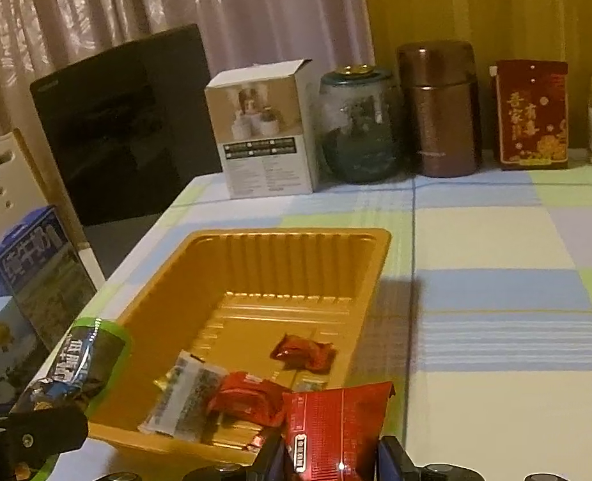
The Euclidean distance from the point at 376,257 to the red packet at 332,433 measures 11.1 inches.
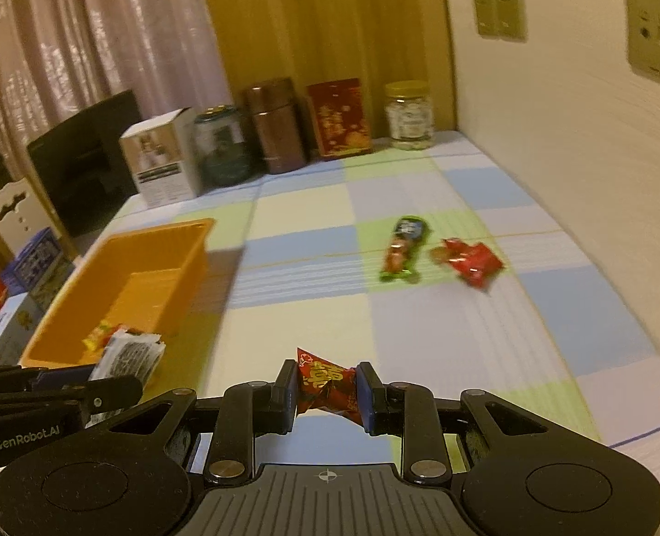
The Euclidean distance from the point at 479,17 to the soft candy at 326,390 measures 26.0 inches.
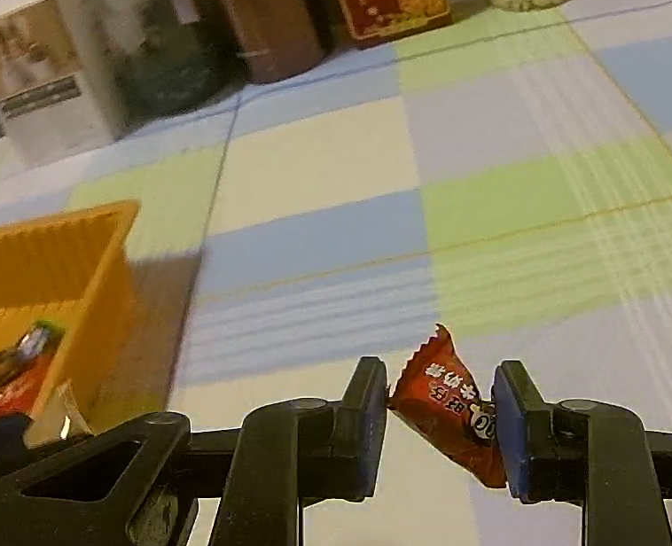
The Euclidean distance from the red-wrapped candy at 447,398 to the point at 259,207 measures 15.4 inches.
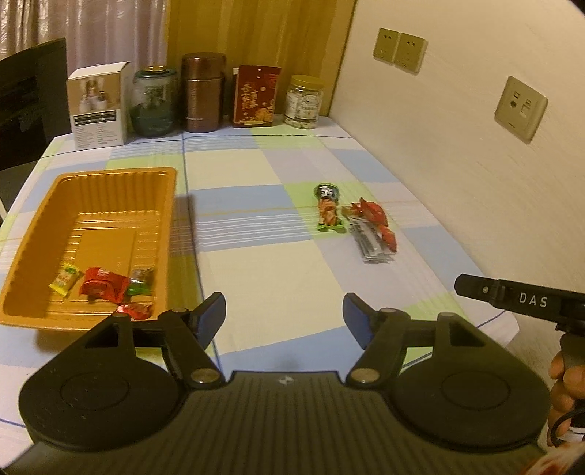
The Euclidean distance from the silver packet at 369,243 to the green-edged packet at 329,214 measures 3.2 inches.
